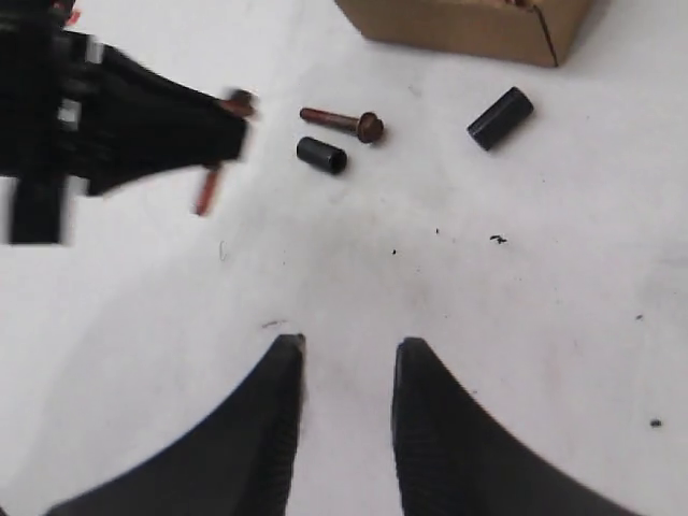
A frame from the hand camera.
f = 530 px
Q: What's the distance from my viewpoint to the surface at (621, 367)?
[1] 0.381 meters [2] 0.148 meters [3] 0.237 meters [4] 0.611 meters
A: [3] 0.237 meters
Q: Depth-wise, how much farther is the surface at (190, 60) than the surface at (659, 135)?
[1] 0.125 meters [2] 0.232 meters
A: [2] 0.232 meters
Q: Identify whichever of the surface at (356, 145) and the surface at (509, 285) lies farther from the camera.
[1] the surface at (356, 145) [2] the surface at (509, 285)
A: [1] the surface at (356, 145)
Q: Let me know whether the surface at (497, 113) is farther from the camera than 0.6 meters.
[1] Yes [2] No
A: [2] No
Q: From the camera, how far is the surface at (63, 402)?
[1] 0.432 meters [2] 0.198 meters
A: [1] 0.432 meters
